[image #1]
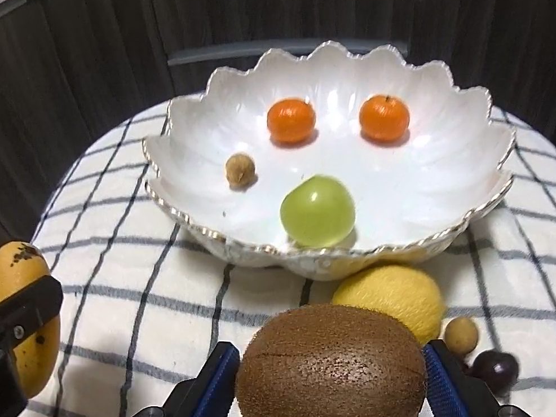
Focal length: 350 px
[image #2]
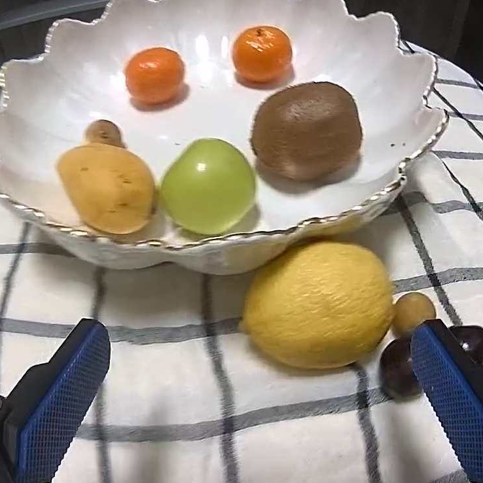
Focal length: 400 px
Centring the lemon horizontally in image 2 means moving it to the left.
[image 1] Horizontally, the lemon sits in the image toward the right.
